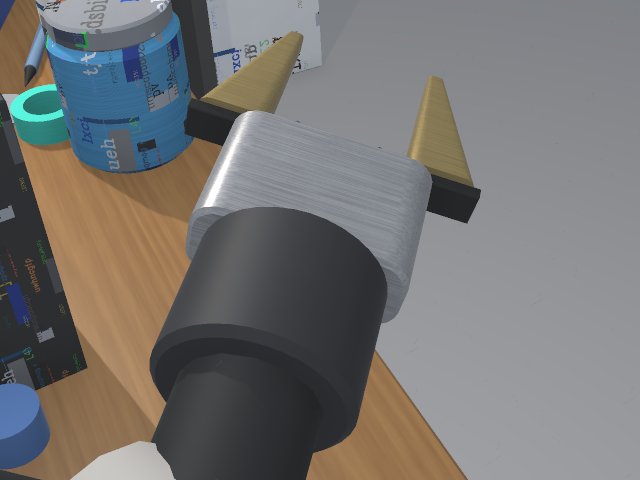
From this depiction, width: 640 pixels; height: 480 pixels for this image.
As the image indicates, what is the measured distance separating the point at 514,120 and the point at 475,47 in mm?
351

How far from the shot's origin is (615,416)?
1492 millimetres

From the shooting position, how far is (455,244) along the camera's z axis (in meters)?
1.830

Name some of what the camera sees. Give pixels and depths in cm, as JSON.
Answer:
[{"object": "pen", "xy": [35, 55], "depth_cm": 72.7}, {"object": "jar", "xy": [120, 81], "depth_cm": 56.7}]

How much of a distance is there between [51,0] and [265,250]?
1.143 feet

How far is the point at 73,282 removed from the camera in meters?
0.537

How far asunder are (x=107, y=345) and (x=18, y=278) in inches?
3.21

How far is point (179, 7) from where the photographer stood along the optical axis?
2097mm

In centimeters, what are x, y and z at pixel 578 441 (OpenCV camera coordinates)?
(40.1, 31.3, 145.8)

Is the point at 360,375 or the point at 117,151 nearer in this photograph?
the point at 360,375

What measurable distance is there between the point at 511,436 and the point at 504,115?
0.926 metres

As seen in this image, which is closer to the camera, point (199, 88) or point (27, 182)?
point (27, 182)

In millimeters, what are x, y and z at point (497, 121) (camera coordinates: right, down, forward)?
(406, -271, 2153)

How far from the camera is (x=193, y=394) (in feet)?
0.935

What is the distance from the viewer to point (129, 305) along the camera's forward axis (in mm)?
520

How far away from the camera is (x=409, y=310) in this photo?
1.697 meters

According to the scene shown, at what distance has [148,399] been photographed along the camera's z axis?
46.8 cm

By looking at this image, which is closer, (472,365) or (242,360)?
(242,360)
